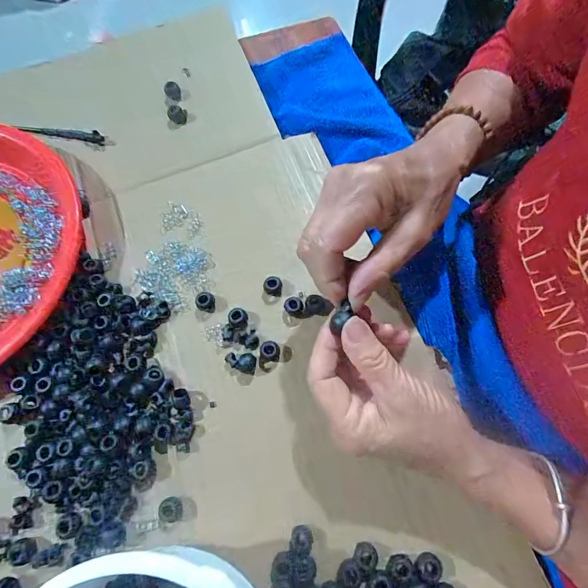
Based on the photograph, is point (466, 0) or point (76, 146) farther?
point (466, 0)

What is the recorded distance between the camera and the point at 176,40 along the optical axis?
0.367 metres

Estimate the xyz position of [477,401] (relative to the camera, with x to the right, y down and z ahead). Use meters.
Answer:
(0.138, 0.081, 0.276)

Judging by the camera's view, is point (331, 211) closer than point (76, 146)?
Yes

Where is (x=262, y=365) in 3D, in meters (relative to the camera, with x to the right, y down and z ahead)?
(-0.025, 0.057, 0.289)

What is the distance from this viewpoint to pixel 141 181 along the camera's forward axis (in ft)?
1.153

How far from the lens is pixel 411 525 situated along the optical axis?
250mm

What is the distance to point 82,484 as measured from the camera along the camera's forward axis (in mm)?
258

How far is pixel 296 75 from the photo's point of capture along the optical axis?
1.356 ft

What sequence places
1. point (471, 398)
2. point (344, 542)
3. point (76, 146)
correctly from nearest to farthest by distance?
point (344, 542)
point (471, 398)
point (76, 146)

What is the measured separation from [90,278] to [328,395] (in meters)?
0.224

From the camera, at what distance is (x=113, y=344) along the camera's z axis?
11.49 inches

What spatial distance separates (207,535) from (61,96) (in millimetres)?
406

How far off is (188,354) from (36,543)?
158 mm

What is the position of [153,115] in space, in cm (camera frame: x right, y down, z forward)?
(-14.1, -18.0, 37.0)

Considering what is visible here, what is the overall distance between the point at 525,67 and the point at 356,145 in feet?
0.483

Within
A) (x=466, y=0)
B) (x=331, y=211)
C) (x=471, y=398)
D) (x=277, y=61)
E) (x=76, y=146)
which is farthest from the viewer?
(x=466, y=0)

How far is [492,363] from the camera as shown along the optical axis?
0.284m

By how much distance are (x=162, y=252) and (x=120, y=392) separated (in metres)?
0.121

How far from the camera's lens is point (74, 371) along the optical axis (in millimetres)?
282

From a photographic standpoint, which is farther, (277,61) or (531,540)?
(277,61)

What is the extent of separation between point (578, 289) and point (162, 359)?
29.0 centimetres

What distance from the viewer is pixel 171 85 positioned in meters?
0.368
